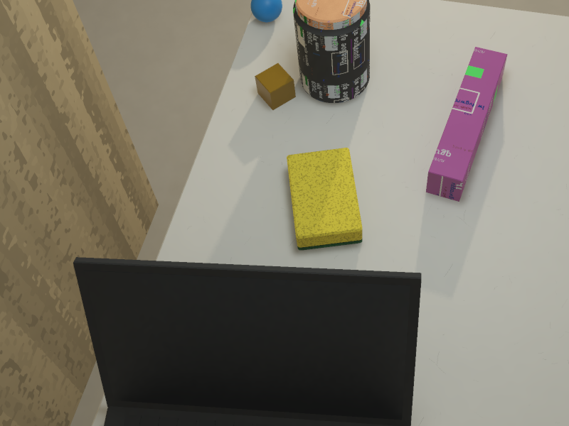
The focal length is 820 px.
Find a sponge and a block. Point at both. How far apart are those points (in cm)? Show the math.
Sponge: pixel (324, 199), depth ≈ 91.4 cm
Block: pixel (275, 86), depth ≈ 99.7 cm
Offset in the image plane ≈ 15.0 cm
Depth offset = 99.7 - 91.4 = 8.3 cm
Straight-line distance = √(offset in the image plane² + depth offset²) = √(15.0² + 8.3²) = 17.1 cm
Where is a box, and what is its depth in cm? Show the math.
Pixel: (466, 124)
Edge pixels: (448, 117), (483, 129)
Size in the image = √((483 - 448)² + (129 - 117)²) = 37 px
Actual size ≈ 4.2 cm
Distance = focal length × actual size / size in the image = 820 × 4.2 / 37 = 93.1 cm
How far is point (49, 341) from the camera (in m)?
1.461
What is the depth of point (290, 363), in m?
0.764
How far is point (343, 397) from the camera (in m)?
0.782
